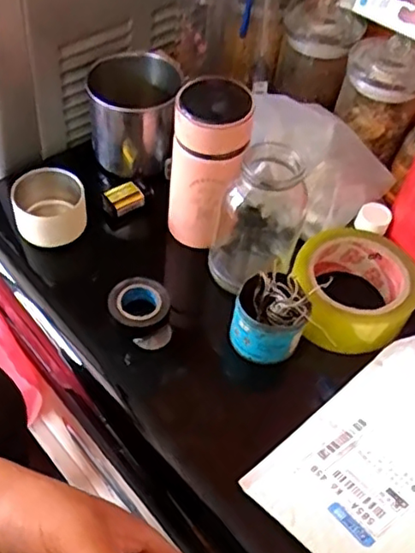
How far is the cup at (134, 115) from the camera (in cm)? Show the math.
Edges: (133, 51), (133, 178)
True span ≈ 12.9 cm
Span in the image = 178 - 51 = 127 px
Focal length ≈ 600 px
Depth = focal length × true span / span in the image = 600 × 12.9 / 127 = 60.9 cm
